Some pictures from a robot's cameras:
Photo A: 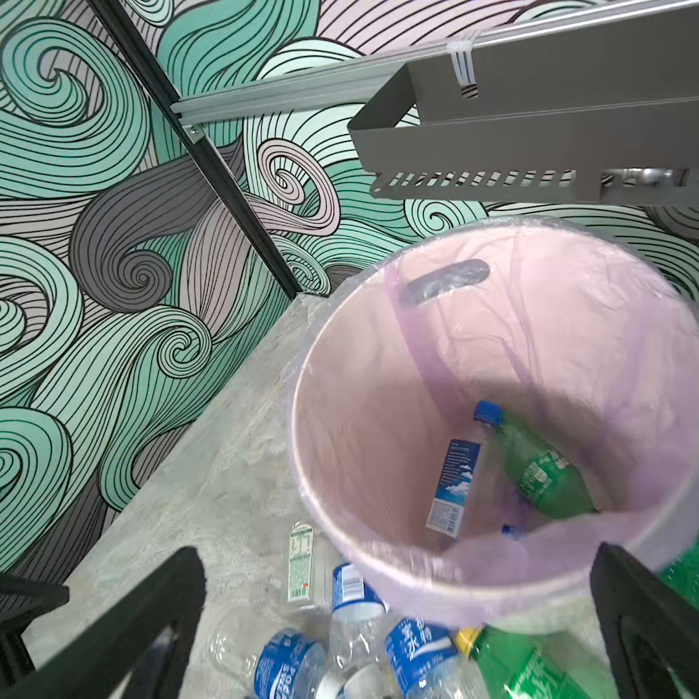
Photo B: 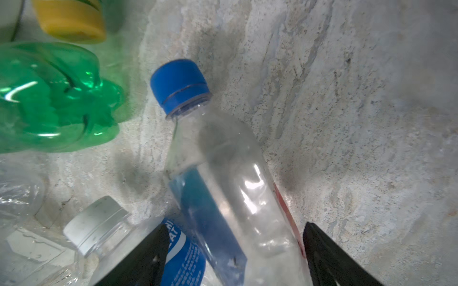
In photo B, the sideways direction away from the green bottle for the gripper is right.
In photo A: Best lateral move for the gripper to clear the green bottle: left.
